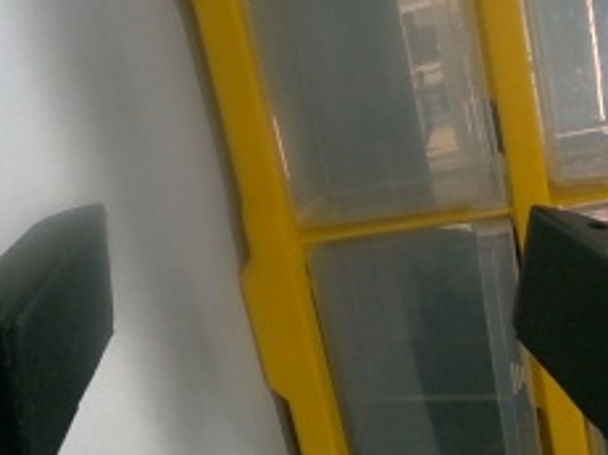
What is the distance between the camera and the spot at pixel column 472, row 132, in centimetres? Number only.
20.8
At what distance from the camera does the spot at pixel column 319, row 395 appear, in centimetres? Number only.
24.0
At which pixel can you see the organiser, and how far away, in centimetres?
column 282, row 295, 23.1 centimetres
